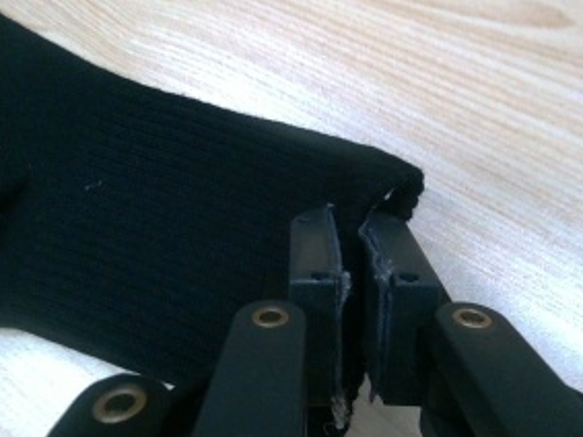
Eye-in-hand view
> Determine whether the spot at pixel <429, 417> or the spot at pixel <417, 215> is closer to the camera.
The nearer one is the spot at pixel <429, 417>.
> distance from camera to the spot at pixel <408, 260>? [meters]
0.081 meters, roughly.
> What is the depth value of the spot at pixel <509, 7>? [meters]
That's 0.153 meters.
> how far is the spot at pixel <417, 215> from the spot at pixel <509, 7> in real life
[meters]
roughly 0.085 meters
> What's the depth to the spot at pixel <244, 102>? [meters]
Close to 0.148 meters.
